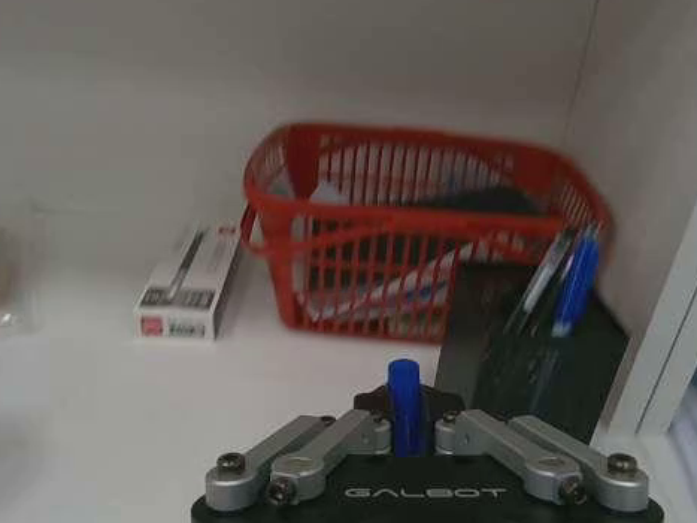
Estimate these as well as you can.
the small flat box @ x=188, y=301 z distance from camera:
42.9 cm.
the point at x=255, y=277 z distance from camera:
50.5 cm.
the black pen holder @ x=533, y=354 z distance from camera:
27.4 cm.
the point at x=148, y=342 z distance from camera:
42.0 cm.
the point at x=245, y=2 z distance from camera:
48.3 cm.
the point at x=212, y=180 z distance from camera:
56.2 cm.
